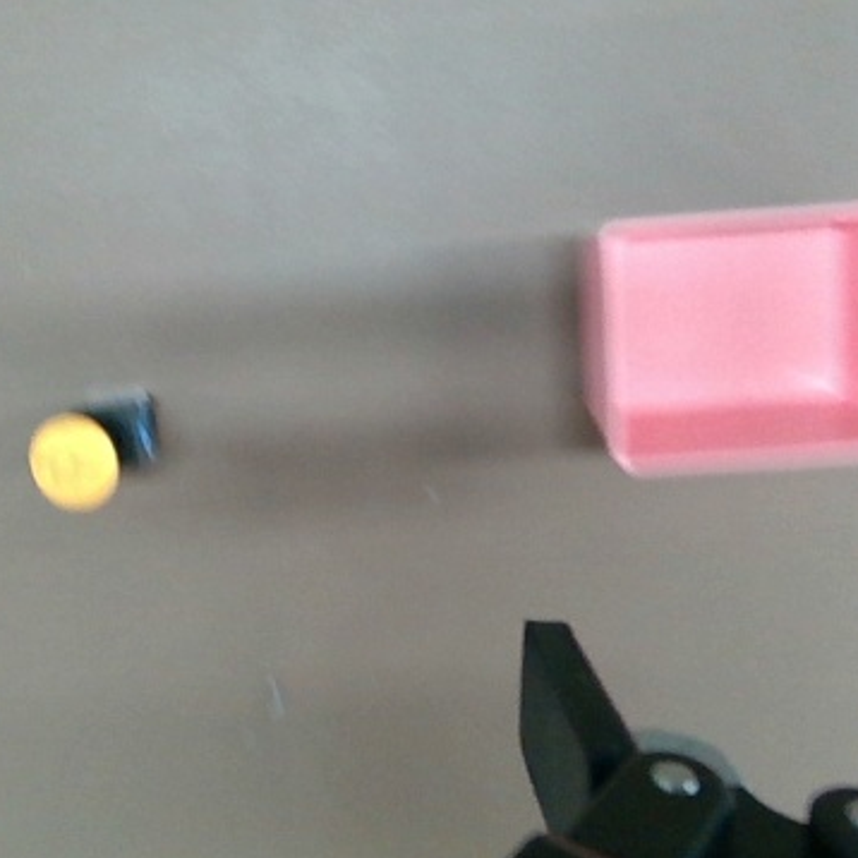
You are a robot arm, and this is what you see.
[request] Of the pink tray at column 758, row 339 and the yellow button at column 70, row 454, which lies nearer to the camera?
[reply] the yellow button
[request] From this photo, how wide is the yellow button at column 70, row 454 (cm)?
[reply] approximately 3.8 cm
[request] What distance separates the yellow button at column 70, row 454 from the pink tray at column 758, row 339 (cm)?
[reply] approximately 33.8 cm
